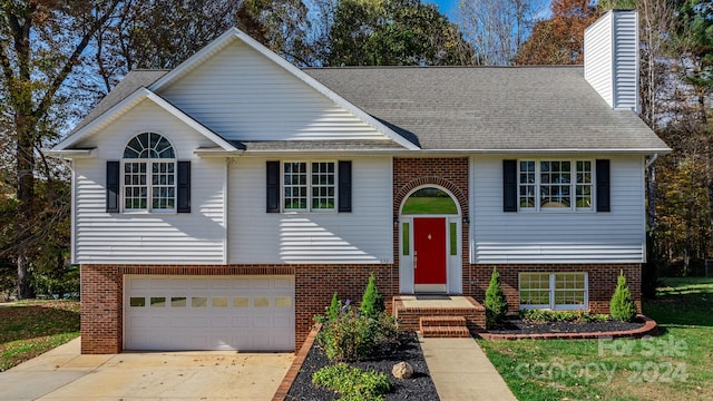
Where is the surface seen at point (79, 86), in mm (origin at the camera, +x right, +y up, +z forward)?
(-13566, 5596, 22469)

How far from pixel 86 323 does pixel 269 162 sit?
6.17 m

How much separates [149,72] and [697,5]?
27.6m

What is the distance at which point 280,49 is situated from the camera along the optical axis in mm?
28797

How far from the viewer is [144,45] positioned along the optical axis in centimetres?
2391

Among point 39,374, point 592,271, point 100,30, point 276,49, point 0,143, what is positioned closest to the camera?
point 39,374

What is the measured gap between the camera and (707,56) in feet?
81.8

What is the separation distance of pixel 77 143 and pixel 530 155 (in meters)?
11.1

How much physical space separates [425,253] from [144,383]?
7.05m

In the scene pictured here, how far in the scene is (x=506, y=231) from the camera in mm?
11609

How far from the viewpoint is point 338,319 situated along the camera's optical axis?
9102 mm

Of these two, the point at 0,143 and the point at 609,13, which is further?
the point at 0,143

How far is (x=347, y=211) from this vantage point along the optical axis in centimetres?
1145

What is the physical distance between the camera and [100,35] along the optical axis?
22.7 meters

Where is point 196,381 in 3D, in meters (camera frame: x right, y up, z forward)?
(-3.29, -3.73, 9.45)

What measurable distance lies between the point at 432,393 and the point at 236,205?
6.78 meters

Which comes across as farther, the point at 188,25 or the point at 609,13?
the point at 188,25

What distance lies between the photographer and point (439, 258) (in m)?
12.0

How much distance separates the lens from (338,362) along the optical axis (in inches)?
325

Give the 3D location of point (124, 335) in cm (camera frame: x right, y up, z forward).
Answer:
(-602, -351, 1188)

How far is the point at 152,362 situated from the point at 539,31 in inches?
1047

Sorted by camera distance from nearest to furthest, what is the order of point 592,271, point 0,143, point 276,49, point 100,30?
point 592,271, point 0,143, point 100,30, point 276,49
